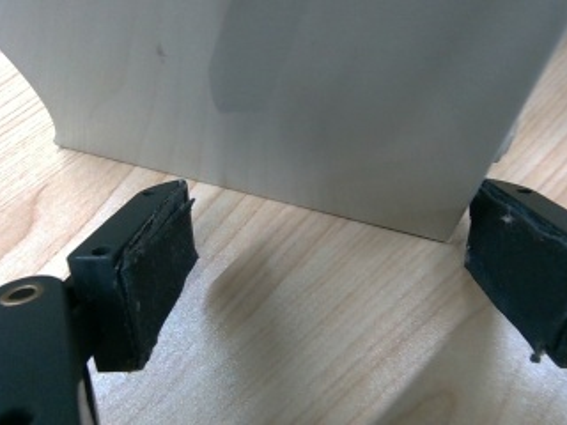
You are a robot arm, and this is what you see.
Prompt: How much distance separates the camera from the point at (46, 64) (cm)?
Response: Approximately 10.1 cm.

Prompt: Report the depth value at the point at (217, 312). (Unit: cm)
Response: Approximately 10.7 cm.

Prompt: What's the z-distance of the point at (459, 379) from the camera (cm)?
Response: Approximately 8.9 cm.

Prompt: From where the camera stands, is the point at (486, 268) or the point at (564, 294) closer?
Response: The point at (564, 294).

